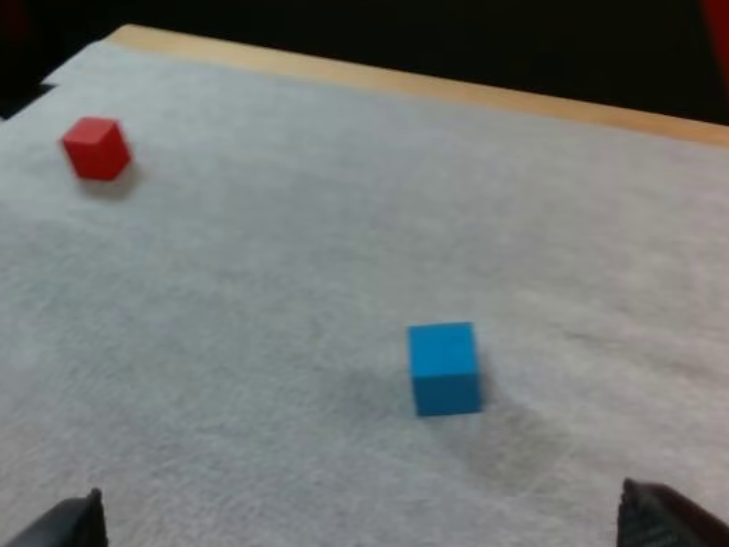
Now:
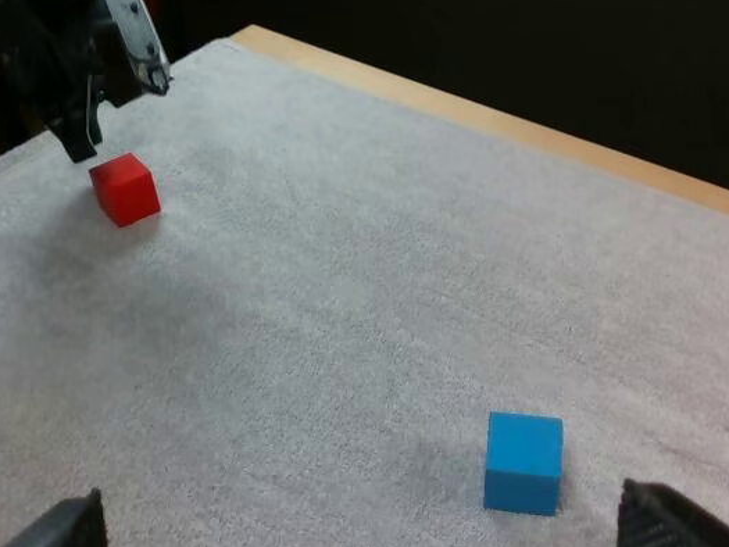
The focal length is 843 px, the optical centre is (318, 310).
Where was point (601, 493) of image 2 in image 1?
[520, 384]
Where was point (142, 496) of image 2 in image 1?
[96, 468]
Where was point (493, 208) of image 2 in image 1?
[384, 155]
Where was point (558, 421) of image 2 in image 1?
[469, 324]
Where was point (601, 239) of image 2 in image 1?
[486, 166]
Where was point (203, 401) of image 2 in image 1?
[140, 373]
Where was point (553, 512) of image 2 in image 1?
[479, 409]
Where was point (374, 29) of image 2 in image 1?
[246, 13]
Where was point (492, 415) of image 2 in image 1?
[410, 329]
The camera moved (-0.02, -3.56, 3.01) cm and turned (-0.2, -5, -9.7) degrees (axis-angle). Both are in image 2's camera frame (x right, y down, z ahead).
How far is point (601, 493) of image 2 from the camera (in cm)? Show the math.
Same point in image 1: (520, 384)
Lens distortion: small
With the camera's turn undone = (520, 384) rotated by (0.2, 5, 9.7) degrees = (584, 423)
Parallax in y = 423 - 493 = -70 px
Pixels from centre = 423 - 310 = 113 px
Depth = (focal length * move down - pixels from centre * move ahead) / parallax = (843 * (-3.56) - 113 * 3.01) / (-70) = (-3001.08 - 340.13) / (-70) = -3341.21 / (-70) = 47.7 cm
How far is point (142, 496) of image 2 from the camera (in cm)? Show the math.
Same point in image 1: (96, 468)
Lens distortion: small
With the camera's turn undone = (96, 468) rotated by (0.2, 5, 9.7) degrees = (150, 429)
Parallax in y = 429 - 496 = -67 px
Pixels from centre = 429 - 310 = 119 px
Depth = (focal length * move down - pixels from centre * move ahead) / parallax = (843 * (-3.56) - 119 * 3.01) / (-67) = (-3001.08 - 358.19) / (-67) = -3359.27 / (-67) = 50.1 cm
